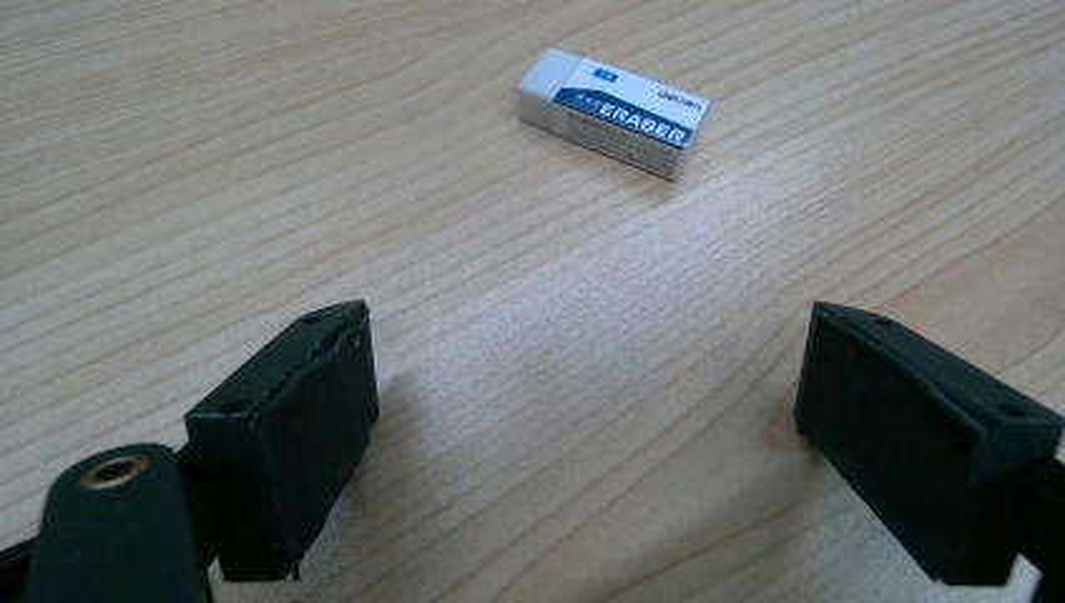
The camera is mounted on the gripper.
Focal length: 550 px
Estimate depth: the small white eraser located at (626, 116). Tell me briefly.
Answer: Roughly 124 mm from the viewpoint.
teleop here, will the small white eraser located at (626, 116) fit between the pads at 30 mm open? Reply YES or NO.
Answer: YES
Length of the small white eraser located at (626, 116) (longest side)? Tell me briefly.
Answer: I make the small white eraser located at (626, 116) about 43 mm.
